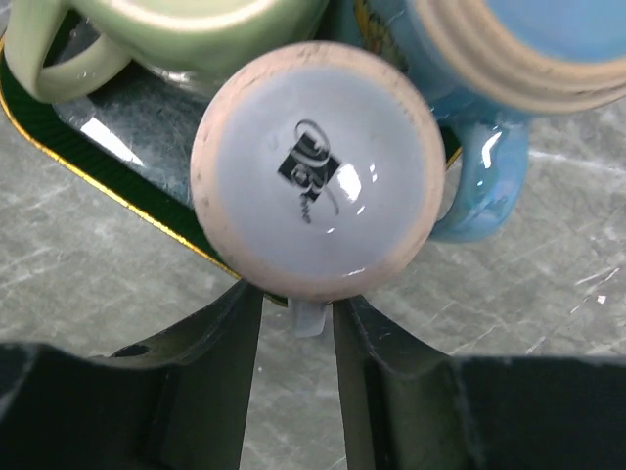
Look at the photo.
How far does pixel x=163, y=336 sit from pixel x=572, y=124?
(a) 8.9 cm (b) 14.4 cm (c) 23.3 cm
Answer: (c) 23.3 cm
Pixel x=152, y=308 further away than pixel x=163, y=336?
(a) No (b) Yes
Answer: (b) Yes
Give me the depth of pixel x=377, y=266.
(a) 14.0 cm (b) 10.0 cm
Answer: (b) 10.0 cm
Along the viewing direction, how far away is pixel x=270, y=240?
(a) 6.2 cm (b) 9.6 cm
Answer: (b) 9.6 cm
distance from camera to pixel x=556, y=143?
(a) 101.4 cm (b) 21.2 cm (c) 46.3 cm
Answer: (b) 21.2 cm
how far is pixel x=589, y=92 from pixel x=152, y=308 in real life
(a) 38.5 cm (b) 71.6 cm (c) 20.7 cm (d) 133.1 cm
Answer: (c) 20.7 cm
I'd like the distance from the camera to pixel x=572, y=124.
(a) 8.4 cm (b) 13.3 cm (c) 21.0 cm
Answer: (c) 21.0 cm
